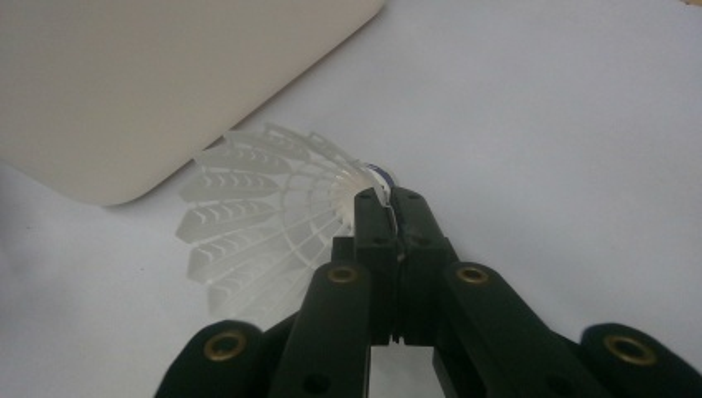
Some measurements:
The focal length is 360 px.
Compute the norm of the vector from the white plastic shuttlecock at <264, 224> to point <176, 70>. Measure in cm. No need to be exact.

8 cm.

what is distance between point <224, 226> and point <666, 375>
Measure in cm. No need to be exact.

15 cm.

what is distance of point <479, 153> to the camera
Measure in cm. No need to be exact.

19 cm.

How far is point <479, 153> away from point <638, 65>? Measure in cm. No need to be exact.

12 cm.

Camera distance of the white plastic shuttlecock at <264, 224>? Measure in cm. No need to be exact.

16 cm.

